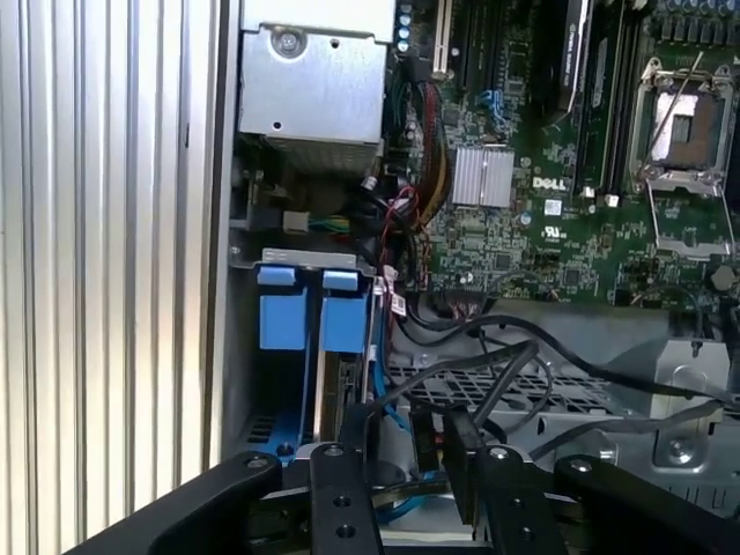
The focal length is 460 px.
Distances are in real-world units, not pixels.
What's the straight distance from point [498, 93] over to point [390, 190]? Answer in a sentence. The actual distance between point [498, 93] and point [390, 190] is close to 11.1 centimeters.
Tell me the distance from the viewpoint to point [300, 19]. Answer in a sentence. Point [300, 19] sits 19.4 centimeters from the camera.
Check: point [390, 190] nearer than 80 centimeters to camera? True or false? True.
